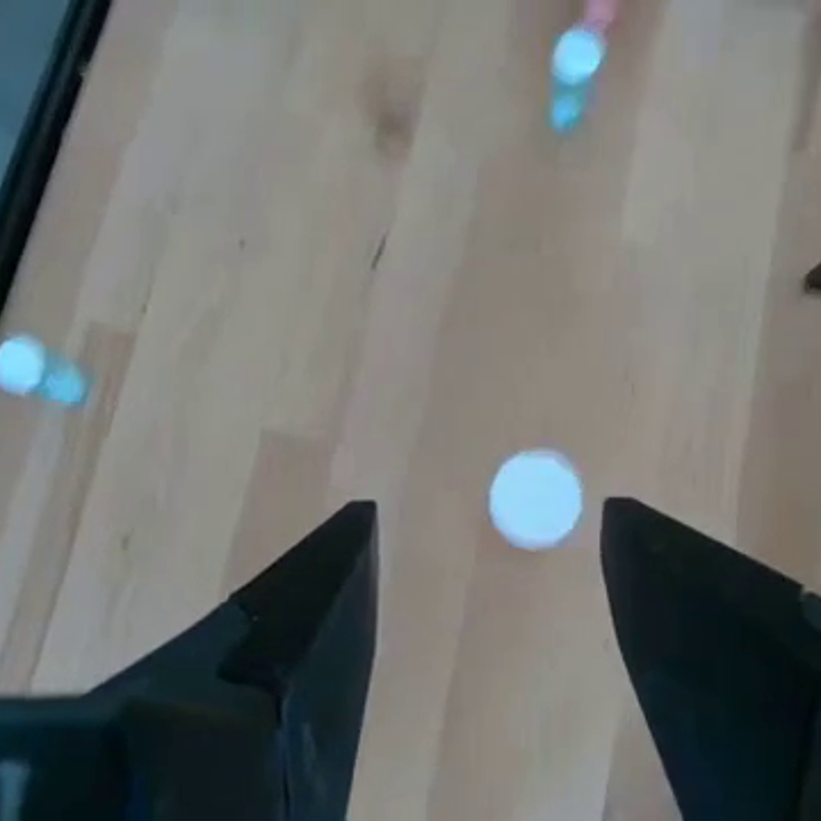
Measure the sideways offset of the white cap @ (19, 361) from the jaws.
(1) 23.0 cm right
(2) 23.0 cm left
(2)
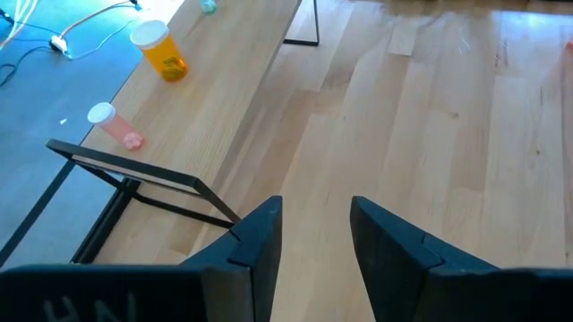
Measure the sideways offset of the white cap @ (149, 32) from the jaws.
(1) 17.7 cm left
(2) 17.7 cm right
(1)
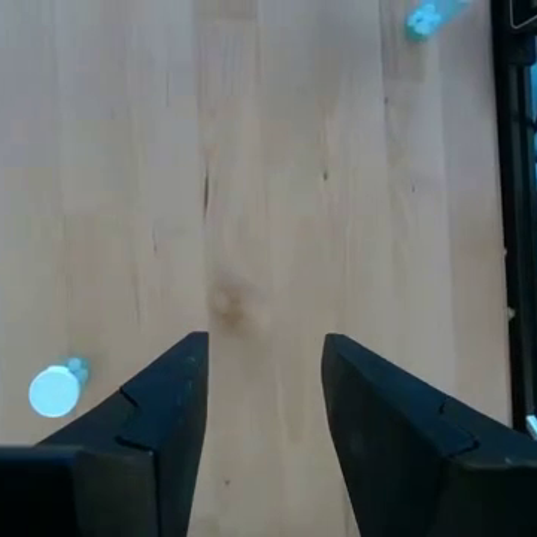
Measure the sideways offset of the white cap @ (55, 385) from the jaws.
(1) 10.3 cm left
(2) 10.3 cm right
(1)
